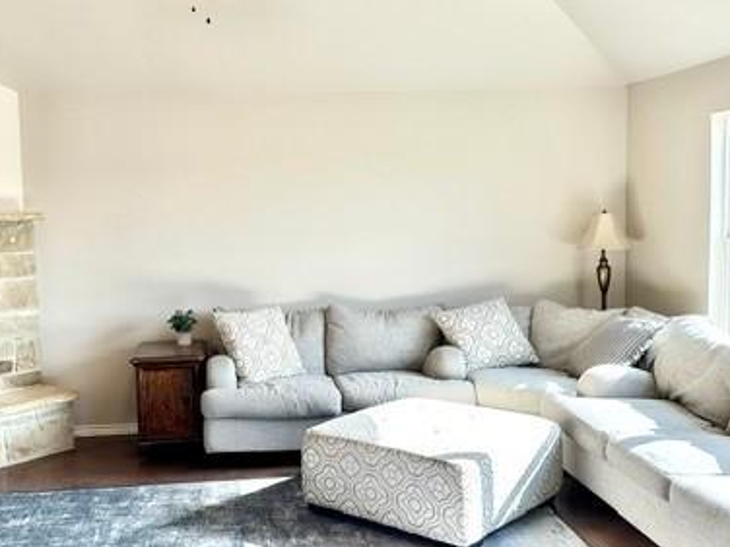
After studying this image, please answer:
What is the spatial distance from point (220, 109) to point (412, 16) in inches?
58.3

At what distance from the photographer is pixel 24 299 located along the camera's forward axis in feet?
17.0

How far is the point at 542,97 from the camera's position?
586 cm

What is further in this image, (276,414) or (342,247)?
(342,247)

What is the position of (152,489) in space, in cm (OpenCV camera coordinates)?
(-113, 115, 432)

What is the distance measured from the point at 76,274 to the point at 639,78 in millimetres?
4004

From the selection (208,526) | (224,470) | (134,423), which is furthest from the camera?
(134,423)

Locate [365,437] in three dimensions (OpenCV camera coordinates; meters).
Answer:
(0.00, 0.76, 3.80)

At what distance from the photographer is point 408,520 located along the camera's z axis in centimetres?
360

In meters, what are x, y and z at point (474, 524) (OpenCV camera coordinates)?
(0.46, 1.06, 3.51)

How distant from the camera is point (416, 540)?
3624 millimetres

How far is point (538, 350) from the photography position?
5426mm

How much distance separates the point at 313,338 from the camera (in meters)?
5.37

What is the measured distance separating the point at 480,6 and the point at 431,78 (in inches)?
32.0

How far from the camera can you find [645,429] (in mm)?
3810

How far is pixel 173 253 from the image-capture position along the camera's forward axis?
5541 millimetres

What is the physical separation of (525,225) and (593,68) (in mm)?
1145

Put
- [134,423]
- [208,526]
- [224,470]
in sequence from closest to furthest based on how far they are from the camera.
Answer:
[208,526]
[224,470]
[134,423]

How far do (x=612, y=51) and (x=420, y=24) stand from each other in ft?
4.25

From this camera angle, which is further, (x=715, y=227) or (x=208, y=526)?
(x=715, y=227)

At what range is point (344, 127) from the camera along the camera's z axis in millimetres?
5696

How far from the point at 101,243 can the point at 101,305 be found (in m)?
0.42
